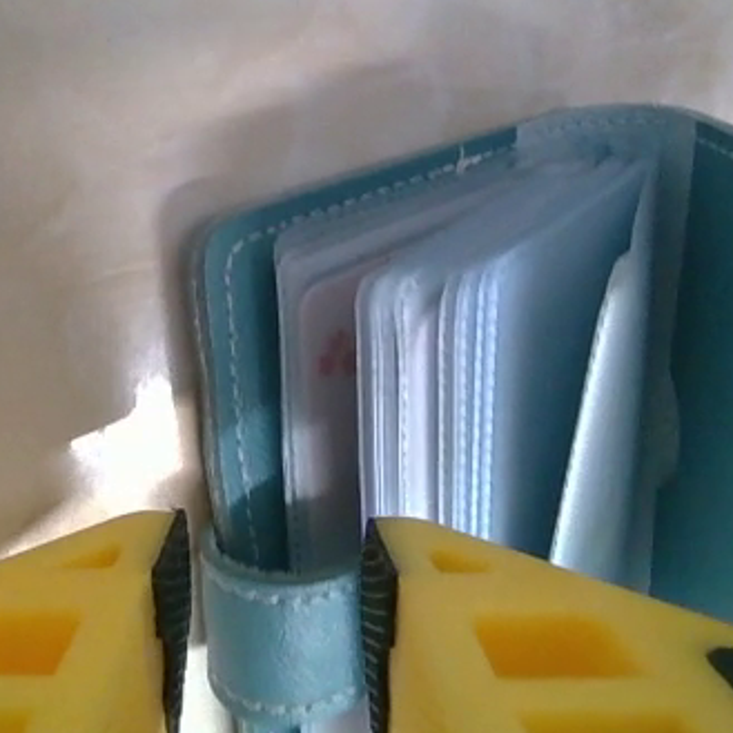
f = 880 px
Suppose the picture is rotated 270 degrees clockwise. Is the wallet at (633,346) then in the top or bottom half?
Top.
Moving from the wallet at (633,346) to the teal closing strap at (281,631), does the horizontal pixel coordinate increase?
No.
